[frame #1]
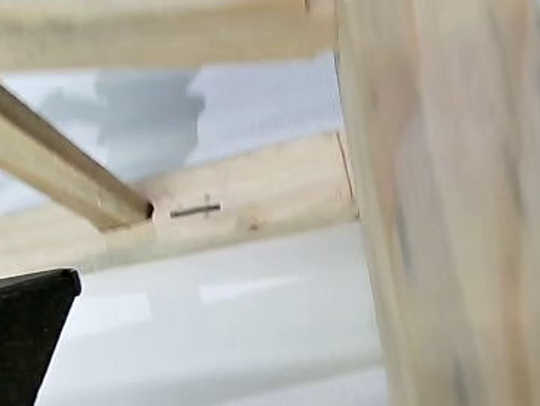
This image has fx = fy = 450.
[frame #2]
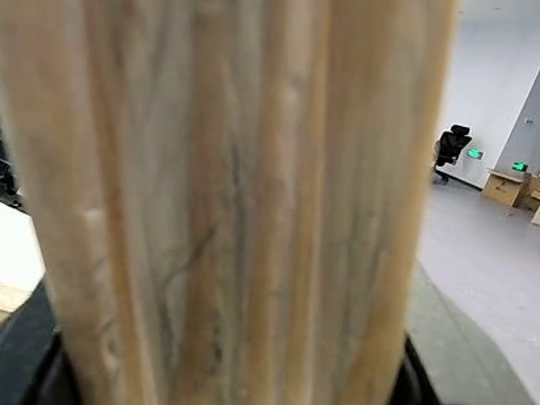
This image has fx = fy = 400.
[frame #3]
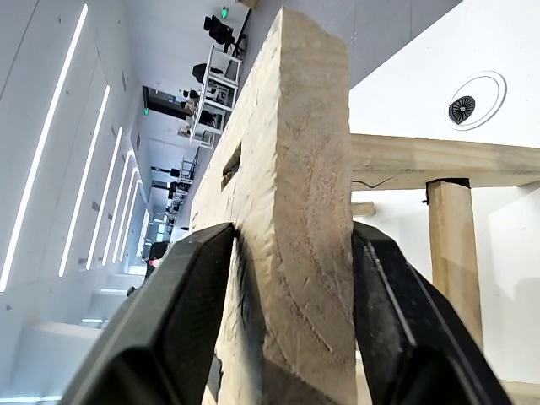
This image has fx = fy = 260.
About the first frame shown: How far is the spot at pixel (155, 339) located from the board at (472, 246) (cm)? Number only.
19.3
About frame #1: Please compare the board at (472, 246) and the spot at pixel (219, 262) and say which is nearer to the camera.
board at (472, 246)
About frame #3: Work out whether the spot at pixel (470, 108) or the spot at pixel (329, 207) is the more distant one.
spot at pixel (470, 108)
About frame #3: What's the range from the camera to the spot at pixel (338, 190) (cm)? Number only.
8.2
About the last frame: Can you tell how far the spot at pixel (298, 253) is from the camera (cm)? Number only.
7.3
